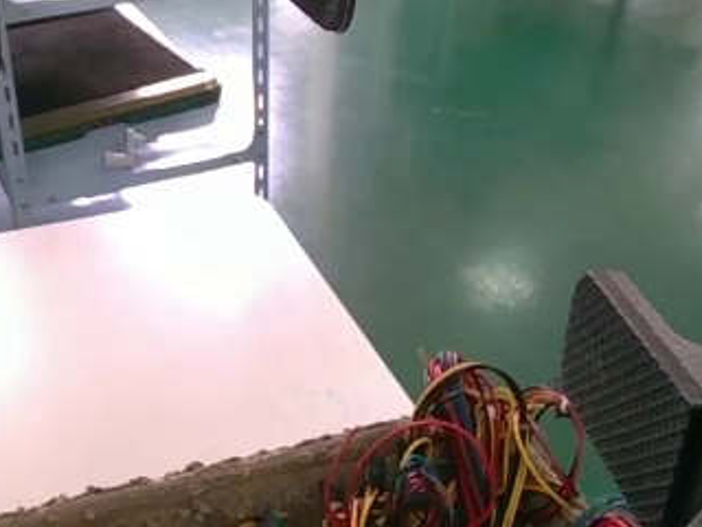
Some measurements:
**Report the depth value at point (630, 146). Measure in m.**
2.729 meters

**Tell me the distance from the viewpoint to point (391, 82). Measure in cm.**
298.4 centimeters

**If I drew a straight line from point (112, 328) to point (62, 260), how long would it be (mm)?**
136 millimeters

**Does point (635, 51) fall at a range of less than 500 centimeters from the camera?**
Yes

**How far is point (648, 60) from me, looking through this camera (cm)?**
321.3 centimeters

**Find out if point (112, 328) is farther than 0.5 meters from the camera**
Yes

